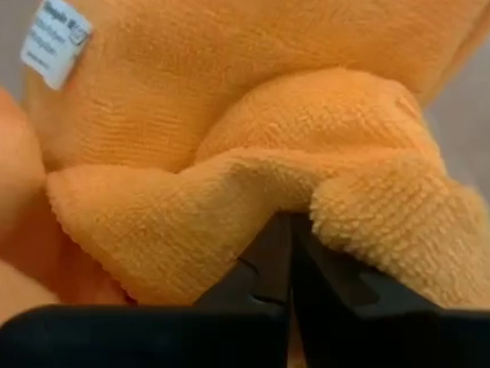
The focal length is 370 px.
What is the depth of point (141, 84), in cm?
12.1
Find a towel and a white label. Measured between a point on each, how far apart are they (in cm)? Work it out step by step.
Towel: pixel (268, 61), depth ~ 11.8 cm
White label: pixel (60, 32), depth ~ 12.0 cm
Gap in the image plane ~ 6.8 cm
Depth gap = 12.0 - 11.8 = 0.2 cm
Distance = sqrt(gap in the image plane**2 + depth gap**2) = sqrt(6.8**2 + 0.2**2) = 6.8 cm
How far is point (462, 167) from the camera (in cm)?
17.5
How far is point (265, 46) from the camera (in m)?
0.117
